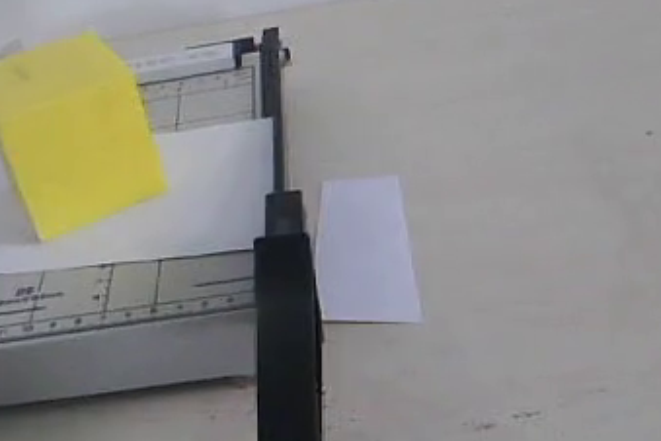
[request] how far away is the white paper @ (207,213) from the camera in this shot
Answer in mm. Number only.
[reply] 408
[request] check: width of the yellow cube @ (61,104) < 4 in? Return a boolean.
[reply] True
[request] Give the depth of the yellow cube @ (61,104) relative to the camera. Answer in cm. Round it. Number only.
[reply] 39
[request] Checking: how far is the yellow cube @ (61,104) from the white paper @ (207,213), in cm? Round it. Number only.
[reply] 7
